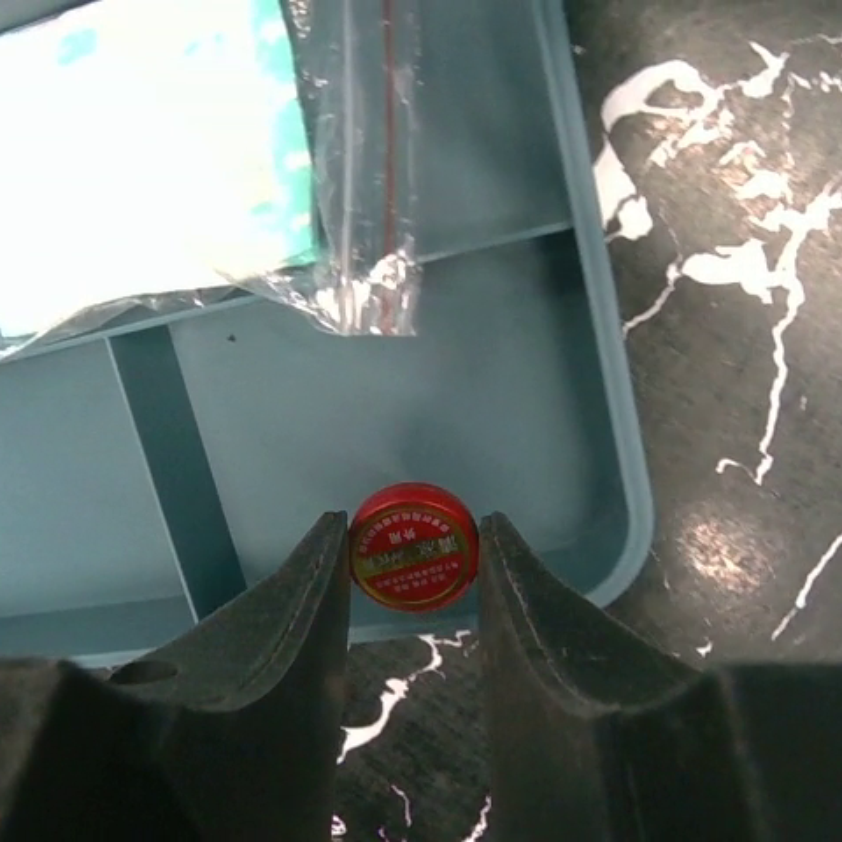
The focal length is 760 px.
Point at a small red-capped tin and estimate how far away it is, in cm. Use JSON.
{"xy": [414, 535], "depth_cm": 14.2}
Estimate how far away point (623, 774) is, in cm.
4.8
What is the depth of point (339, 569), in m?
0.12
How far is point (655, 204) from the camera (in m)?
0.16
